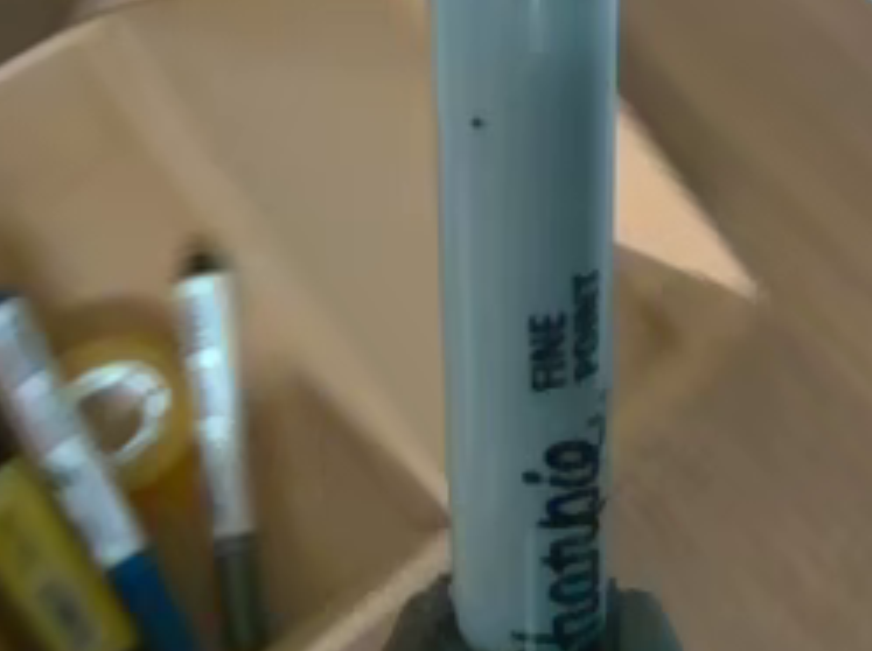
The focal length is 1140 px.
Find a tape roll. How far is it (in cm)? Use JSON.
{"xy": [124, 386], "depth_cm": 41.0}
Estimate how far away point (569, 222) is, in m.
0.074
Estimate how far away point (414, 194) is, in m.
0.391
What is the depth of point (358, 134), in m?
0.386
